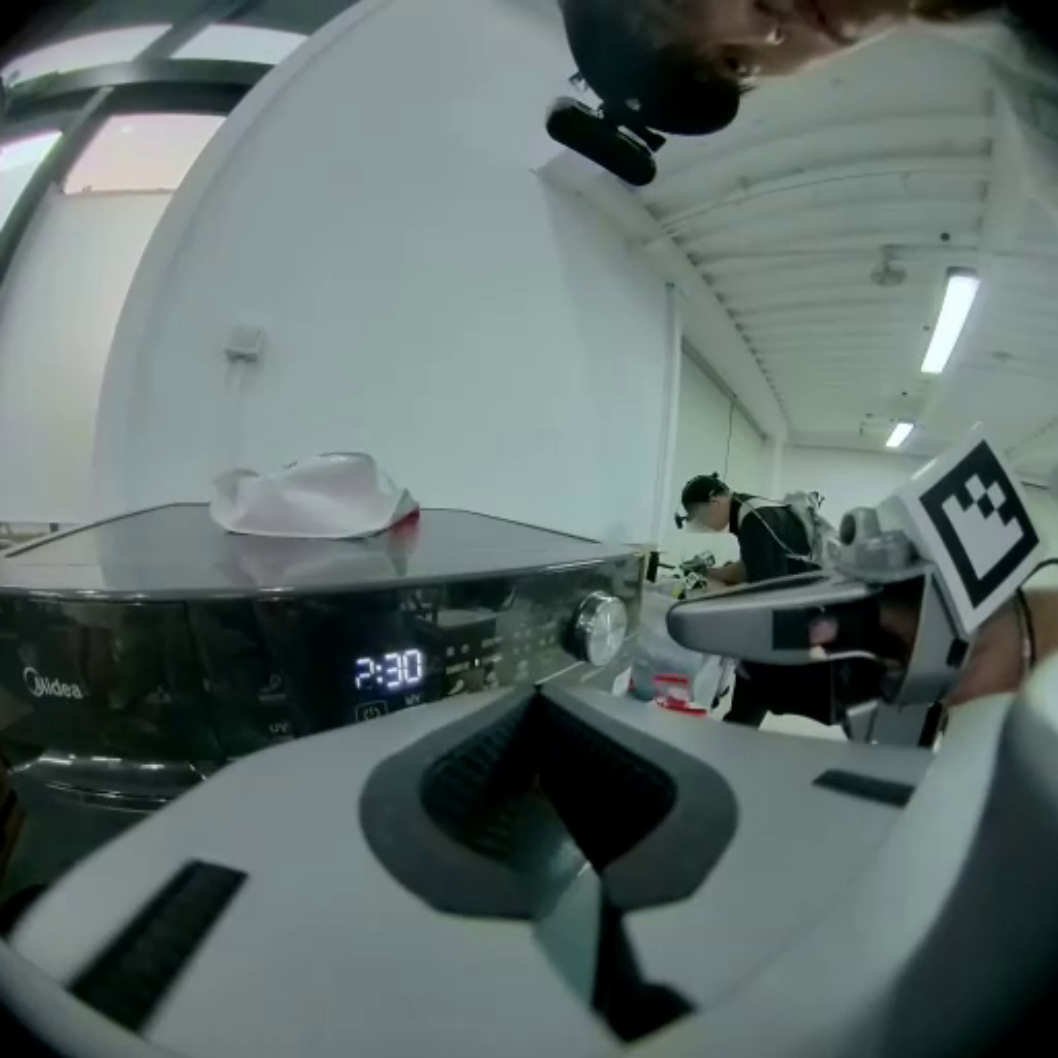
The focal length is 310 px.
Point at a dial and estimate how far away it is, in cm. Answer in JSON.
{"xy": [598, 625], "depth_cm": 24.9}
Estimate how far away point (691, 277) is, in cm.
160.7
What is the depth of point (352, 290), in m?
0.672
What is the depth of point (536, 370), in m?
1.094
